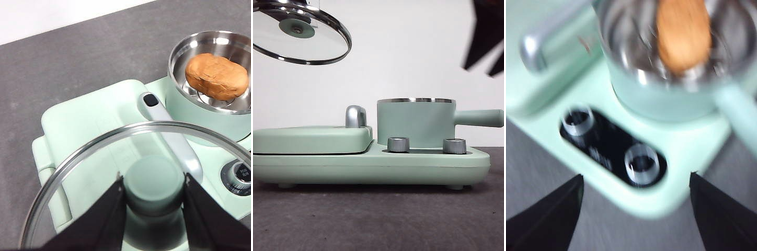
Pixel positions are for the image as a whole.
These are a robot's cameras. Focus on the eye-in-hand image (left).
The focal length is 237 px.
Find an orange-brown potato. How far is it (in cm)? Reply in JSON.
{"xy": [216, 76], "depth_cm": 33.0}
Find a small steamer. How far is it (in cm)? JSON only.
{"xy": [229, 104], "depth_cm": 36.6}
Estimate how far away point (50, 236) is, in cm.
33.5
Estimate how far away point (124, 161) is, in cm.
30.4
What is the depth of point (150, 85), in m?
0.419
